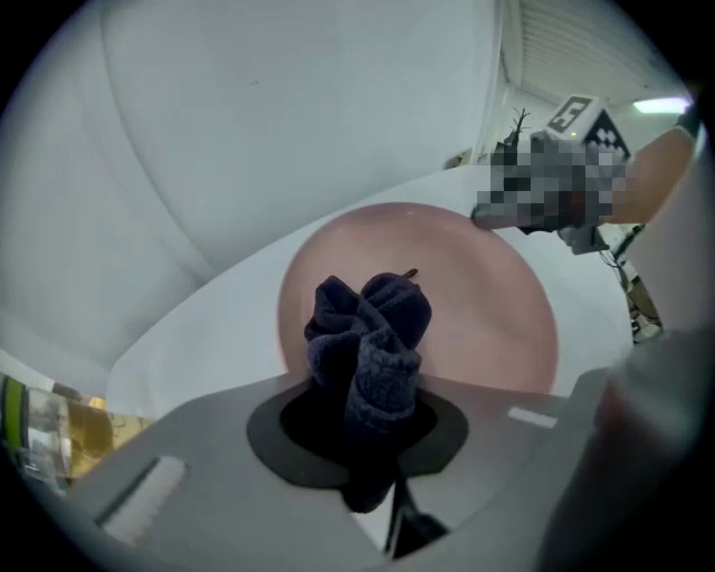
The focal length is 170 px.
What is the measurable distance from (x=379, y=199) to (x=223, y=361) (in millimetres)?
311

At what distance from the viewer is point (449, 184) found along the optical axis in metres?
0.343

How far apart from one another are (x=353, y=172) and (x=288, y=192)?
16.9 cm

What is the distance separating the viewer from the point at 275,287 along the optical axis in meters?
0.171

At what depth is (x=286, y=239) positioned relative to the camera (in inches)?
8.30

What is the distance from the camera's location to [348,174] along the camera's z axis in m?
0.338

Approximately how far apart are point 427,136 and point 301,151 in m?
0.508

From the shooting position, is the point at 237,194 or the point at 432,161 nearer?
the point at 237,194

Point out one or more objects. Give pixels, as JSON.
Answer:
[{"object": "bunched dark cloth", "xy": [370, 334]}, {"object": "pink plate", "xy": [492, 325]}]

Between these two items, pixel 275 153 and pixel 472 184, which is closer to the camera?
pixel 275 153

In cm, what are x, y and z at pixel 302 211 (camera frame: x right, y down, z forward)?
(-9.7, -14.1, 30.6)

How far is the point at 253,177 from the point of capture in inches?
8.06

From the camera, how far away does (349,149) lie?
0.974 feet

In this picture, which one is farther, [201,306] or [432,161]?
[432,161]

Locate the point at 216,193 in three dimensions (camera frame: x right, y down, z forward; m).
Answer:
(-0.187, -0.125, 0.178)

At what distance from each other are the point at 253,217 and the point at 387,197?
0.233 meters

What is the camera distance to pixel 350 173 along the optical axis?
1.112ft

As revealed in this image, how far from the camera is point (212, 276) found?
231 mm
